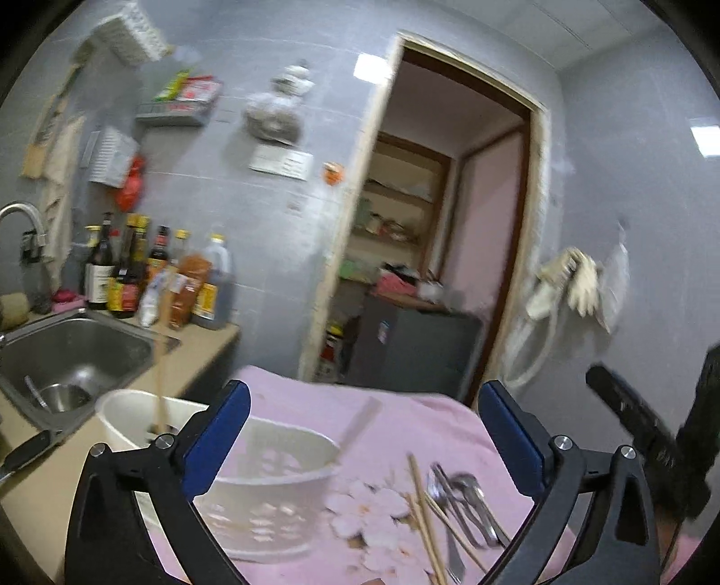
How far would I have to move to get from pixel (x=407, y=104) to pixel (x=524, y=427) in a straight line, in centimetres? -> 224.3 cm
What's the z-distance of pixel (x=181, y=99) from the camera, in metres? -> 0.519 m
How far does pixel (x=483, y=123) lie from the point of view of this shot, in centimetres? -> 158.2 cm
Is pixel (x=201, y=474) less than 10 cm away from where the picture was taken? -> yes
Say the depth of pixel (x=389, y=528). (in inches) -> 8.9 in
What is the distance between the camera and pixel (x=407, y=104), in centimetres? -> 166.9 cm
